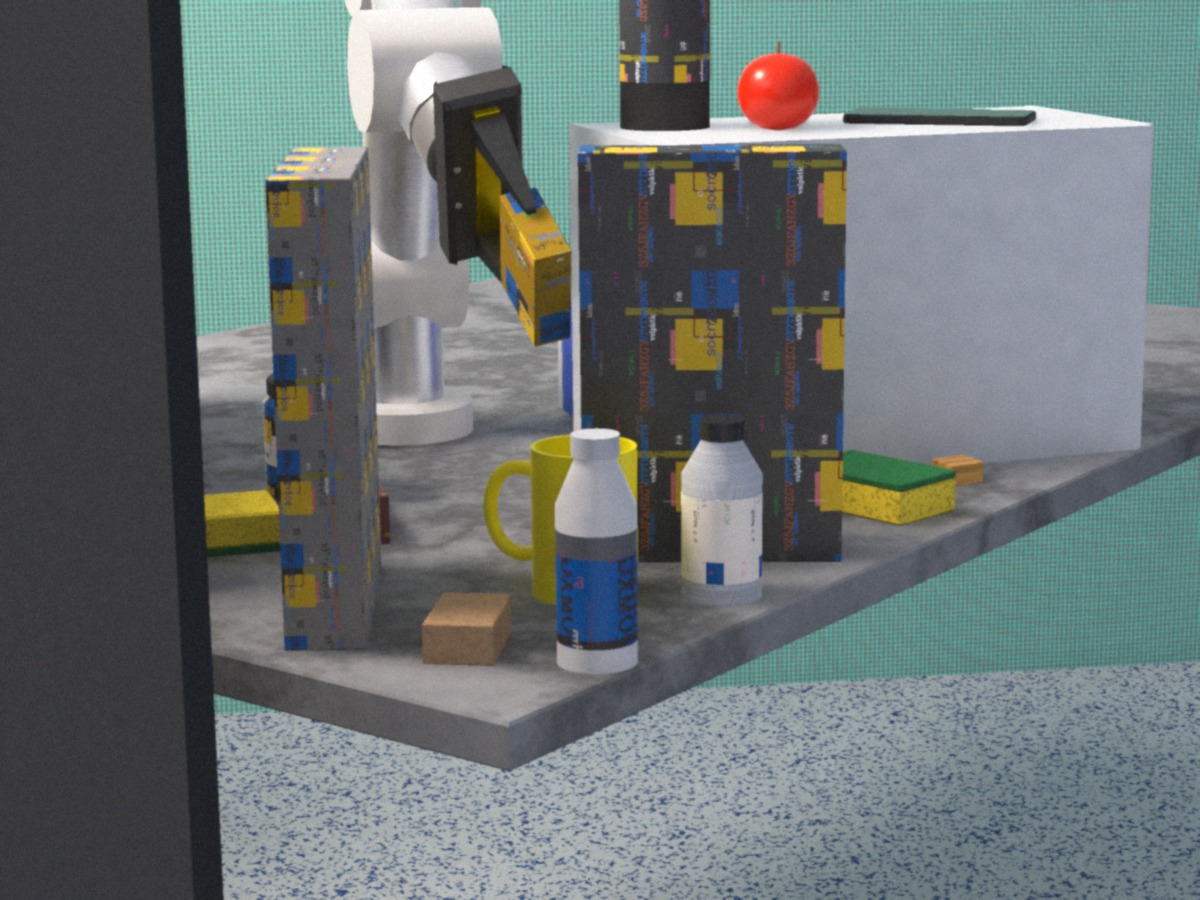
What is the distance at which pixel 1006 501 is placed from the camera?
1.86m

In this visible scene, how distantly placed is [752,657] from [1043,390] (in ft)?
1.78

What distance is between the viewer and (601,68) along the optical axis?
12.947ft

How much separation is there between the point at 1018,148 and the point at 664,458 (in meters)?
0.47

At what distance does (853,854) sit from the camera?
3.46m

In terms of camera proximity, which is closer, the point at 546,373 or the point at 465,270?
the point at 465,270

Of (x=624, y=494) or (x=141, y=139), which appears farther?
(x=624, y=494)

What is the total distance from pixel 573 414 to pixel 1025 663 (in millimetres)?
2365

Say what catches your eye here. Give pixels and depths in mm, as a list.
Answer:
- bottle (721, 517): 1572 mm
- phone (940, 116): 1989 mm

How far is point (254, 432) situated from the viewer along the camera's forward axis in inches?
84.13

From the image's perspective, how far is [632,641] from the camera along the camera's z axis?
1.46 meters

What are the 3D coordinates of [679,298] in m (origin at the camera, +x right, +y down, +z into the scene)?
(0.056, -0.106, 1.652)

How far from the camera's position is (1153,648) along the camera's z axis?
4.31 meters

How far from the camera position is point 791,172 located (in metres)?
1.63

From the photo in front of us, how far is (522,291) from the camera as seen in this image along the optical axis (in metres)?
1.67

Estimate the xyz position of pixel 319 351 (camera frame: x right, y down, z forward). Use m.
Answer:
(-0.173, -0.061, 1.457)

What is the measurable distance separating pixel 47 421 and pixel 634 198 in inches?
23.06

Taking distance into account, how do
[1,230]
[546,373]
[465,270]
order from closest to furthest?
[1,230] < [465,270] < [546,373]
